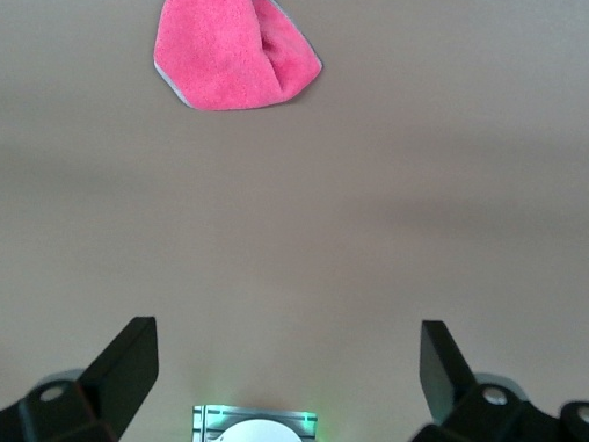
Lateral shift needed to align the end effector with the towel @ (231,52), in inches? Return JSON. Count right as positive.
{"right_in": -3.6}

